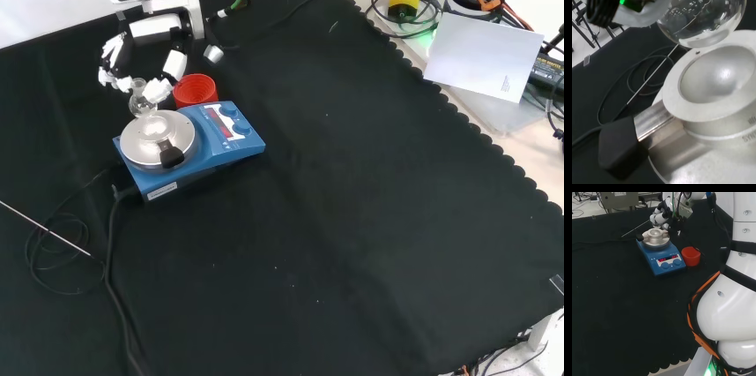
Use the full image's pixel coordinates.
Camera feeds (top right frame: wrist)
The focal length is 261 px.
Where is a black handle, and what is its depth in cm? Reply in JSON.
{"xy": [620, 147], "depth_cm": 17.7}
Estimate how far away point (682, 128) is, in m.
0.18
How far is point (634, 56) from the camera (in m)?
0.55
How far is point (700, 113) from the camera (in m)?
0.15
